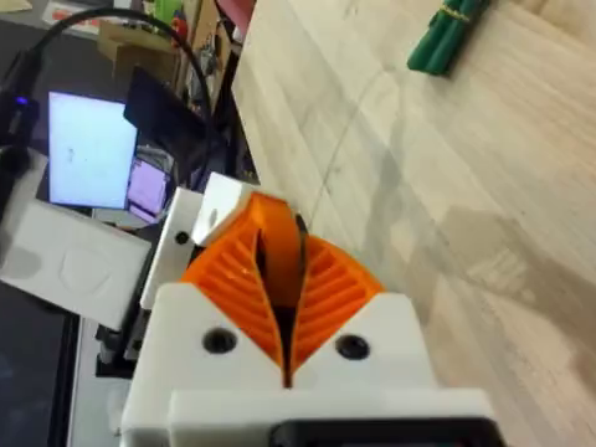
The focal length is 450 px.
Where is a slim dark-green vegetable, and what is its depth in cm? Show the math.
Location: (447, 35)
Endpoints: (428, 23), (465, 44)
Size in pixels = sqrt((465 - 428)^2 + (44 - 23)^2) = 43 px
True size ≈ 2.9 cm
Depth = focal length * true size / size in pixels = 450 * 2.9 / 43 = 30.3 cm
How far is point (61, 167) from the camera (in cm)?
202.0
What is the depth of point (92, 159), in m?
2.001
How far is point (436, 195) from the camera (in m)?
0.328
